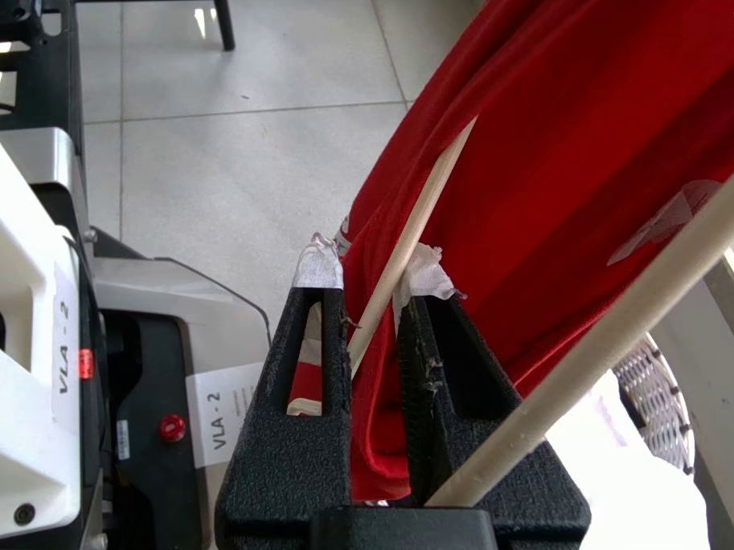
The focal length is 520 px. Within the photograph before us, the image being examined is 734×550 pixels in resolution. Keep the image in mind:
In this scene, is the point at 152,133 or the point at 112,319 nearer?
the point at 112,319

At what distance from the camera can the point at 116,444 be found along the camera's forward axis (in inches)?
20.85

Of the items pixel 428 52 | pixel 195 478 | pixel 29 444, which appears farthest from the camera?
pixel 428 52

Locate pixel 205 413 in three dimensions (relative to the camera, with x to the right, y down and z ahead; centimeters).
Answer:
(-17.4, 14.9, 54.7)

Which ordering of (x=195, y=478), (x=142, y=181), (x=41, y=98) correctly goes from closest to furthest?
(x=41, y=98) → (x=195, y=478) → (x=142, y=181)

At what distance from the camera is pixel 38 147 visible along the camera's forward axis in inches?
14.50

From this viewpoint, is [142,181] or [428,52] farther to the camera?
[428,52]

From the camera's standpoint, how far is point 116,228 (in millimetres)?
928

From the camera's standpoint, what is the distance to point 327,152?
1.076m

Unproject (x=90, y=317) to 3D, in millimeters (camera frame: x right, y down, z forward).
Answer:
(-201, 31, 362)

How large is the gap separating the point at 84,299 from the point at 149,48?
1010 mm

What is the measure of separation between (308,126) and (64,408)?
905 mm

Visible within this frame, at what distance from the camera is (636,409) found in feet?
1.910

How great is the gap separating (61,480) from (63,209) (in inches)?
7.78

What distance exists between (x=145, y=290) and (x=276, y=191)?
45.1 centimetres

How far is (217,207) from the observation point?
97.8 cm

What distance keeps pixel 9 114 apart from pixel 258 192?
62.7cm

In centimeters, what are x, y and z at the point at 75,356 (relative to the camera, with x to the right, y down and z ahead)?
(-19.0, 5.4, 32.4)

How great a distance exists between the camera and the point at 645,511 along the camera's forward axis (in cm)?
46.1

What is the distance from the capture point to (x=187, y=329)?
1.947 ft

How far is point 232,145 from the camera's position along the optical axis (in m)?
1.052

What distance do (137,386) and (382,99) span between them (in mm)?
851

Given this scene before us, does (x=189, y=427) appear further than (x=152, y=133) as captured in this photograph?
No
